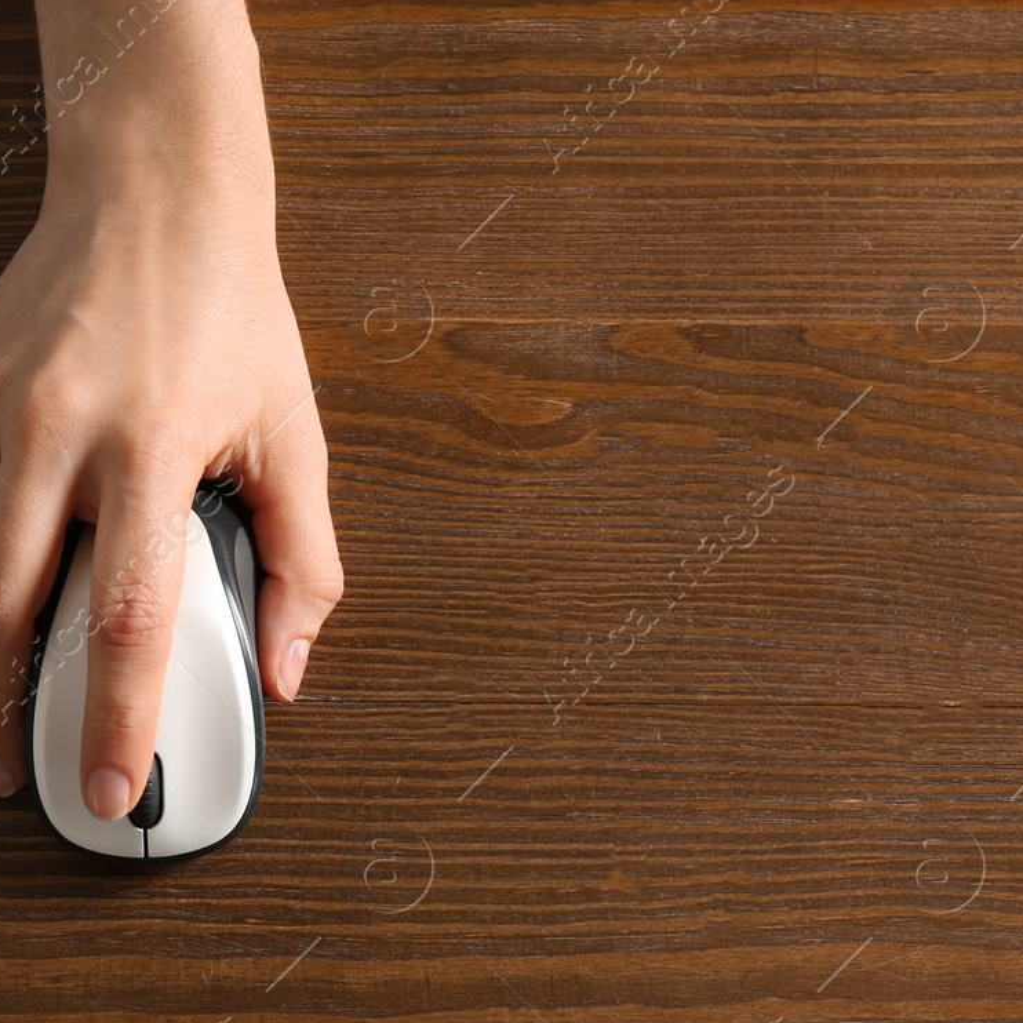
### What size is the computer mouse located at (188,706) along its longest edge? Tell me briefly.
Probably 3.7 in.

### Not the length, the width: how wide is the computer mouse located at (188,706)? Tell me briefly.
Probably around 2.2 in.

